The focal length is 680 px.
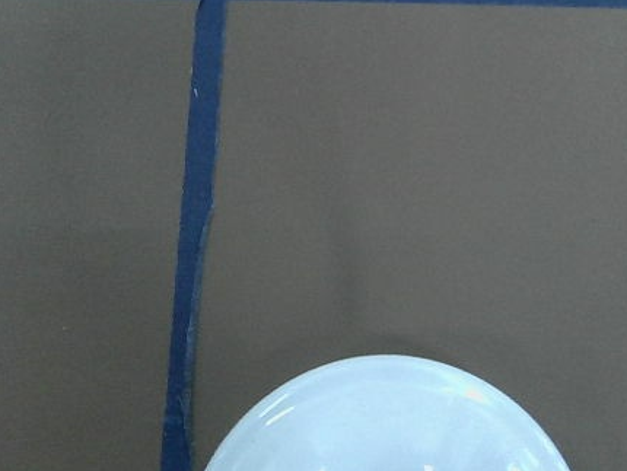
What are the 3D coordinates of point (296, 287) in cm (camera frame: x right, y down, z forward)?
(-0.5, 1.6, 20.3)

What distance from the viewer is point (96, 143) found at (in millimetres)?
215

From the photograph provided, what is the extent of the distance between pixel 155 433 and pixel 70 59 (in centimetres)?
11.9

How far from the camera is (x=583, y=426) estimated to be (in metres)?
0.19

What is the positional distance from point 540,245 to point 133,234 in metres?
0.12

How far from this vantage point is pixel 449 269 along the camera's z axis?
200 millimetres

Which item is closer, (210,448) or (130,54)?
(210,448)

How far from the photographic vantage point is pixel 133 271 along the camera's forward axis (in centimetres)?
20.8

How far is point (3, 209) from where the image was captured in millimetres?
215

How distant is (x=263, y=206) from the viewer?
0.21 metres

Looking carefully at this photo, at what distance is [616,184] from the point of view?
20.0cm

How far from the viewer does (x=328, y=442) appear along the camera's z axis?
187mm

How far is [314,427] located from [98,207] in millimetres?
93

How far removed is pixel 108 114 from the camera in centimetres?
21.7

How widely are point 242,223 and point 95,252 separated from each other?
4.5cm

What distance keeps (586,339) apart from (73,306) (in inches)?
5.98

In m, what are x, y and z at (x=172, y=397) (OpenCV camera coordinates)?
(-0.041, 0.047, 0.201)

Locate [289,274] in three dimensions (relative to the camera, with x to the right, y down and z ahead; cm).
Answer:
(-0.7, 1.2, 20.4)
